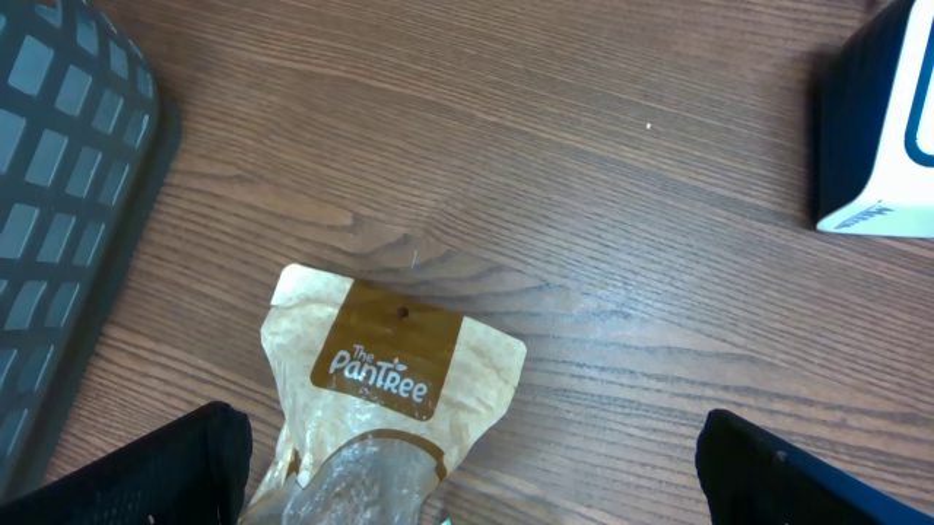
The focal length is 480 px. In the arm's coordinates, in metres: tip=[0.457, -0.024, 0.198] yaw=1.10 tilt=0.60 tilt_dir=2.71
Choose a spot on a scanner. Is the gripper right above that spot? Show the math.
Scanner: at (883, 130)
Spot straight below the gripper: (474, 368)
Gap right in the image ≈ 0.204 m
Gap up in the image ≈ 0.122 m
Image right, in the arm's axes = (cos(yaw), sin(yaw)) = (cos(1.10), sin(1.10)) = (0.454, 0.891)
Image up, in the arm's axes = (-sin(yaw), cos(yaw)) = (-0.891, 0.454)
Move = gap right * image right + gap up * image up = 0.204 * (0.454, 0.891) + 0.122 * (-0.891, 0.454) = (-0.016, 0.237) m
Target = tip + move = (0.457, -0.024) + (-0.016, 0.237) = (0.441, 0.213) m
Distance to move = sqrt((-0.016)^2 + 0.237^2) = 0.238 m
Lined up (within 0.02 m)? 0.238 >= 0.02, so no
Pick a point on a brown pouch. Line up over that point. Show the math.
Brown pouch: at (387, 382)
Spot straight below the gripper: (474, 368)
Gap right in the image ≈ -0.046 m
Gap up in the image ≈ -0.007 m
Image right, in the arm's axes = (cos(yaw), sin(yaw)) = (cos(1.10), sin(1.10)) = (0.454, 0.891)
Image up, in the arm's axes = (-sin(yaw), cos(yaw)) = (-0.891, 0.454)
Move = gap right * image right + gap up * image up = -0.046 * (0.454, 0.891) + (-0.007) * (-0.891, 0.454) = (-0.015, -0.044) m
Target = tip + move = (0.457, -0.024) + (-0.015, -0.044) = (0.442, -0.068) m
Distance to move = sqrt((-0.015)^2 + (-0.044)^2) = 0.046 m
Already lined up (within 0.02 m)? 0.046 >= 0.02, so no
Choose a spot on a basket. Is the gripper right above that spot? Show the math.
Basket: at (59, 219)
Spot straight below the gripper: (474, 368)
Gap right in the image ≈ -0.208 m
Gap up in the image ≈ 0.072 m
Image right, in the arm's axes = (cos(yaw), sin(yaw)) = (cos(1.10), sin(1.10)) = (0.454, 0.891)
Image up, in the arm's axes = (-sin(yaw), cos(yaw)) = (-0.891, 0.454)
Move = gap right * image right + gap up * image up = -0.208 * (0.454, 0.891) + 0.072 * (-0.891, 0.454) = (-0.159, -0.153) m
Target = tip + move = (0.457, -0.024) + (-0.159, -0.153) = (0.298, -0.177) m
Distance to move = sqrt((-0.159)^2 + (-0.153)^2) = 0.221 m
Lined up (within 0.02 m)? 0.221 >= 0.02, so no
